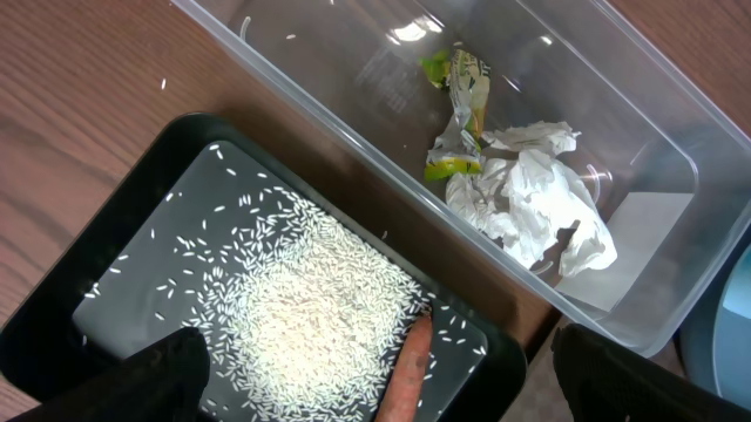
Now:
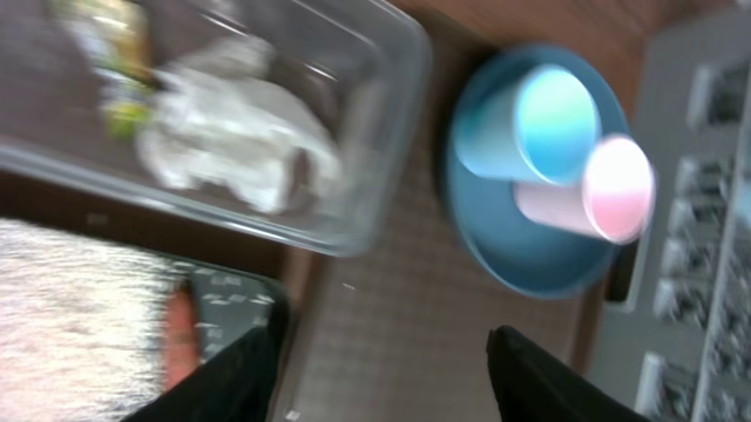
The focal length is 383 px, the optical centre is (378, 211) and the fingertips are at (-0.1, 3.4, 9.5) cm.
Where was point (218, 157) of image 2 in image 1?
[513, 221]
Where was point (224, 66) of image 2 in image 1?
[547, 147]
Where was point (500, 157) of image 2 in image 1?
out of view
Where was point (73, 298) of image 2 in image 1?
[352, 295]
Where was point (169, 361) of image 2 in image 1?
[397, 375]
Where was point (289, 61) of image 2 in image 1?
[579, 151]
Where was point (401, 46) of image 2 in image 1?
[738, 179]
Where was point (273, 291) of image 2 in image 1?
[491, 346]
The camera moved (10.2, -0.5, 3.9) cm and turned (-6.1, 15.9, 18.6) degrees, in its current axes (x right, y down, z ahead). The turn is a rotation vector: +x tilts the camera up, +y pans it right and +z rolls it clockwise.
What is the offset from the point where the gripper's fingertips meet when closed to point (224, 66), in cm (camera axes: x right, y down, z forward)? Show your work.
Match in image 1: (547, 147)
Lens distortion: small
Corrected for the turn = (547, 147) rotated by (6.1, -15.9, -18.6) degrees = (402, 78)
Shift in x = 402 - 224 = 178 px
Pixels from centre = 402 - 378 = 24 px
Depth = (focal length × move right - pixels from centre × move ahead) / shift = (383 × 10.2 - 24 × 3.9) / 178 = (3906.6 - 93.6) / 178 = 3813 / 178 = 21.4 cm
Right of the camera = (x - centre x) × depth / focal length = (224 - 378) × 21.4 / 383 = -8.6 cm
Down from the camera = (y - centre y) × depth / focal length = (66 - 211) × 21.4 / 383 = -8.1 cm
From the fingertips = (right, down, depth) - fingertips = (-8.6, -8.1, 21.4) - (-0.1, 3.4, 9.5) = (-8.5, -11.5, 11.9) cm
Between the fingers? no
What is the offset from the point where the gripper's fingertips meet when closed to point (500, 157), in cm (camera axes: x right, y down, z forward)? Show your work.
Match in image 1: out of view, so can't triangulate
Estimated depth ≈ 26.8 cm
Right of the camera = (x - centre x) × depth / focal length = (500 - 378) × 26.8 / 383 = 8.5 cm
Down from the camera = (y - centre y) × depth / focal length = (157 - 211) × 26.8 / 383 = -3.8 cm
From the fingertips = (right, down, depth) - fingertips = (8.5, -3.8, 26.8) - (-0.1, 3.4, 9.5) = (8.6, -7.2, 17.3) cm
Between the fingers? no
